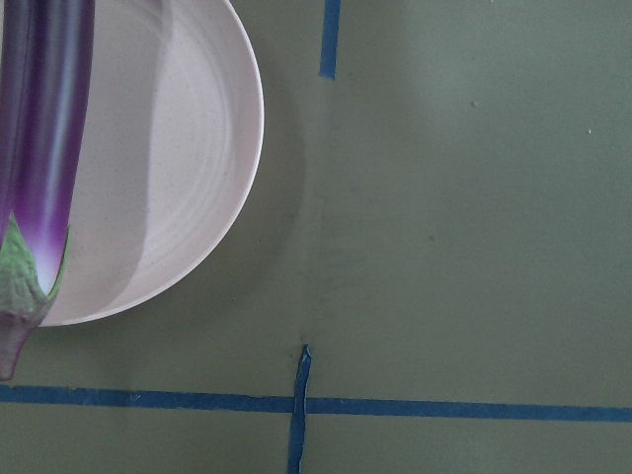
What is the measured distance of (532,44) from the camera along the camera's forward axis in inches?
12.24

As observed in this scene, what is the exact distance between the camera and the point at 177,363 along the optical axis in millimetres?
275

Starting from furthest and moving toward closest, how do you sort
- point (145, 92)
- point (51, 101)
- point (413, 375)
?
point (413, 375)
point (145, 92)
point (51, 101)

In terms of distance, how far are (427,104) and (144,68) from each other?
6.94 inches

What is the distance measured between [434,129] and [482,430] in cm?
19.9

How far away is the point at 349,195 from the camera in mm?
291

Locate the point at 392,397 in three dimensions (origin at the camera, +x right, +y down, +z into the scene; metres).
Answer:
(0.048, 0.100, 0.292)

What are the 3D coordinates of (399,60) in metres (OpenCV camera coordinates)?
(0.054, -0.116, 0.298)

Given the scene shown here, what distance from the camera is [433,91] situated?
0.300m

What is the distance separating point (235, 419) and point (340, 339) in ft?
0.262

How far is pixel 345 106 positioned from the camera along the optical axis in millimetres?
292

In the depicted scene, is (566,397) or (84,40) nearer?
(84,40)

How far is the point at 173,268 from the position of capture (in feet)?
0.836

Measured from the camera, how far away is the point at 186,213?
0.881ft

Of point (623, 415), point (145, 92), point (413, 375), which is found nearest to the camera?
point (145, 92)

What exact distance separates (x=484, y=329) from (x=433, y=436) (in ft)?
0.252

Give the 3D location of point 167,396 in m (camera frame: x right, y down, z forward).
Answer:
(-0.088, 0.093, 0.272)

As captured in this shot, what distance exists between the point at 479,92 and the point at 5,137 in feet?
0.903

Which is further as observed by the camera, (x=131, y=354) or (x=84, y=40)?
(x=131, y=354)

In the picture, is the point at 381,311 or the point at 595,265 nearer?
the point at 381,311

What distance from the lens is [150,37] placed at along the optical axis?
10.70 inches

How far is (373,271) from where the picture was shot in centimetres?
29.2

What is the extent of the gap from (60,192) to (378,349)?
20.2cm
